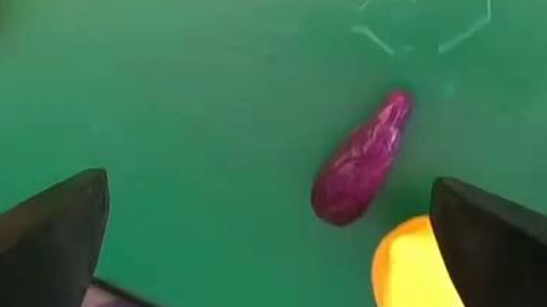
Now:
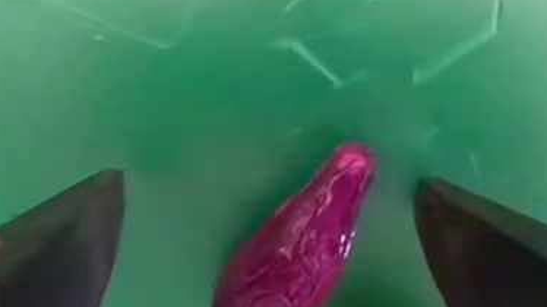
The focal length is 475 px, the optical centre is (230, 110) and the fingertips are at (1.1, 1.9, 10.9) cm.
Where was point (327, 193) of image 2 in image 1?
[383, 117]
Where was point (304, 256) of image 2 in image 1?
[368, 155]
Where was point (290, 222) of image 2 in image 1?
[360, 136]
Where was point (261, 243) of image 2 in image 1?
[343, 149]
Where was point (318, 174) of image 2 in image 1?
[378, 108]
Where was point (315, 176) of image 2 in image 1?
[377, 109]
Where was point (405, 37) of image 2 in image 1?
[433, 24]
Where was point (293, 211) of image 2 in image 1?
[362, 130]
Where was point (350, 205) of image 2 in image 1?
[397, 125]
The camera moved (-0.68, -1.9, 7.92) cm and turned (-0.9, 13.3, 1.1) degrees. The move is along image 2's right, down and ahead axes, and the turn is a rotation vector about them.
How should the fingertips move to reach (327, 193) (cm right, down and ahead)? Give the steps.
Same point in image 1: (383, 117)
Lens distortion: small
Without the rotation = (383, 117) rotated by (0.9, -13.3, -1.1) degrees = (268, 108)
Disparity in y = 108 - 193 = -85 px
Pixels from centre = 108 - 110 = -2 px
Depth = (focal length * move down - pixels from centre * move ahead) / disparity = (475 * (-1.9) - (-2) * 7.92) / (-85) = (-902.5 - (-15.84)) / (-85) = -886.66 / (-85) = 10.4 cm
Right of the camera = (x - centre x) * depth / focal length = (327 - 230) * 10.4 / 475 = 2.1 cm
Down from the camera = (y - centre y) * depth / focal length = (193 - 110) * 10.4 / 475 = 1.8 cm
From the fingertips = (right, down, depth) - fingertips = (2.1, 1.8, 10.4) - (1.1, 1.9, 10.9) = (1.0, -0.1, -0.5) cm
Between the fingers? yes
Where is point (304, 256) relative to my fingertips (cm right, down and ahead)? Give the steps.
Same point in image 1: (368, 155)
Lens distortion: small
Without the rotation = (368, 155) rotated by (0.9, -13.3, -1.1) degrees = (255, 144)
Disparity in y = 144 - 256 = -112 px
Pixels from centre = 144 - 110 = 34 px
Depth = (focal length * move down - pixels from centre * move ahead) / disparity = (475 * (-1.9) - 34 * 7.92) / (-112) = (-902.5 - 269.28) / (-112) = -1171.78 / (-112) = 10.5 cm
Right of the camera = (x - centre x) * depth / focal length = (304 - 230) * 10.5 / 475 = 1.6 cm
Down from the camera = (y - centre y) * depth / focal length = (256 - 110) * 10.5 / 475 = 3.2 cm
From the fingertips = (right, down, depth) - fingertips = (1.6, 3.2, 10.5) - (1.1, 1.9, 10.9) = (0.5, 1.3, -0.4) cm
Between the fingers? maybe
